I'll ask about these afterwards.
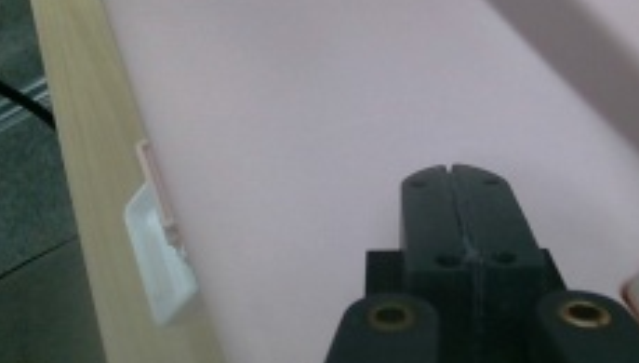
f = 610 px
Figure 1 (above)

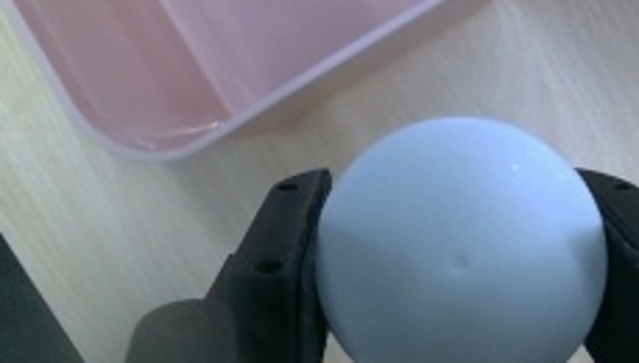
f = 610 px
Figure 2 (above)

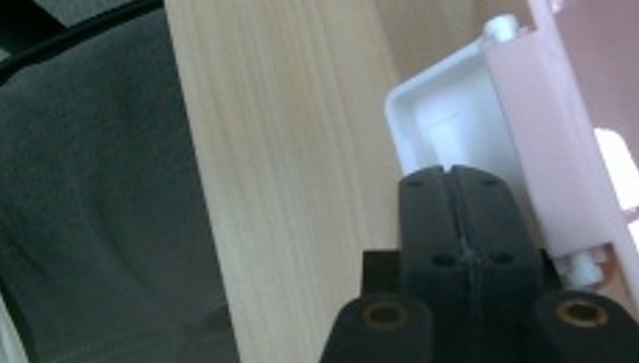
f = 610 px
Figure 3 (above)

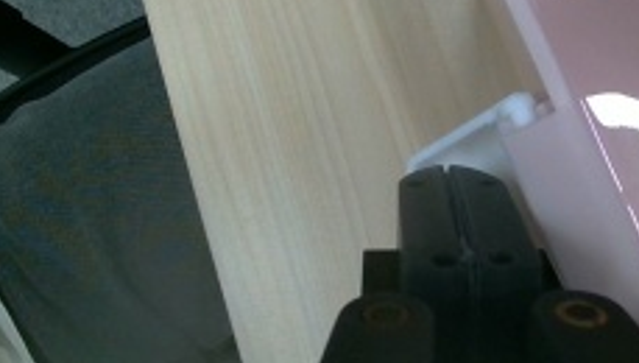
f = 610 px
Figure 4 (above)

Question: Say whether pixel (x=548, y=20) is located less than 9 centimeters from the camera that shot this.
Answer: nope

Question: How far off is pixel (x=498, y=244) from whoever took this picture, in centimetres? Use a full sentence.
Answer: The distance from the camera to pixel (x=498, y=244) comes out to 9 centimeters.

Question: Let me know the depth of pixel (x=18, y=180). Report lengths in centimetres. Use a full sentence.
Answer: The depth of pixel (x=18, y=180) is 35 centimeters.

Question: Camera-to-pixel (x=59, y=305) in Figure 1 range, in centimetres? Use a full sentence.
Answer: The camera depth at pixel (x=59, y=305) in Figure 1 is 41 centimeters.

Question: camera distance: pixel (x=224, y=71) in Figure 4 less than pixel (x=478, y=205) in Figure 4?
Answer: nope

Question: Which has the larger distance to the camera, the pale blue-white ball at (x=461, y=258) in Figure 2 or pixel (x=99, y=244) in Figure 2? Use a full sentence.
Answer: Comparing pixel (x=99, y=244) in Figure 2 and the pale blue-white ball at (x=461, y=258) in Figure 2, the more distant object is pixel (x=99, y=244) in Figure 2.

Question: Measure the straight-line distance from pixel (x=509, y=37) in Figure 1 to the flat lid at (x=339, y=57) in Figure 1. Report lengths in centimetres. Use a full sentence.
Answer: The actual distance between pixel (x=509, y=37) in Figure 1 and the flat lid at (x=339, y=57) in Figure 1 is close to 4 centimeters.

